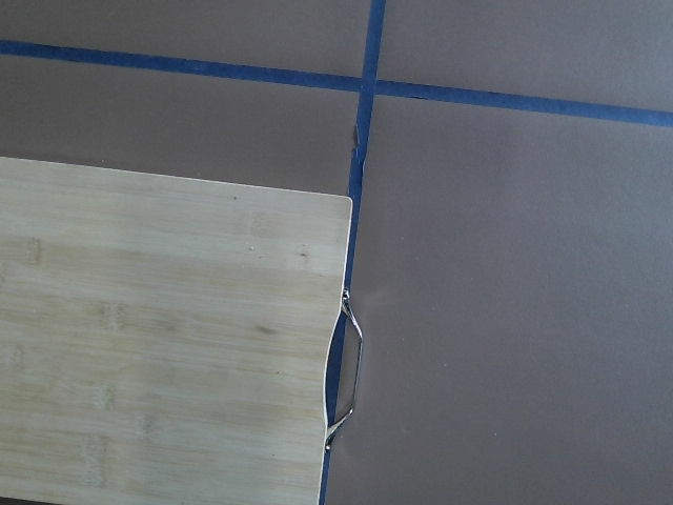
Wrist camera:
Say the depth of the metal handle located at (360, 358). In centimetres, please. roughly 35.4 cm
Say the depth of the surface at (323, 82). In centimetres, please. roughly 35.0 cm
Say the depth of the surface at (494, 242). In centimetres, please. roughly 35.1 cm
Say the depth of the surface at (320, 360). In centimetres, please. roughly 34.4 cm
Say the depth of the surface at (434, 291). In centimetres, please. roughly 35.3 cm
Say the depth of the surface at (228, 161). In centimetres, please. roughly 35.2 cm
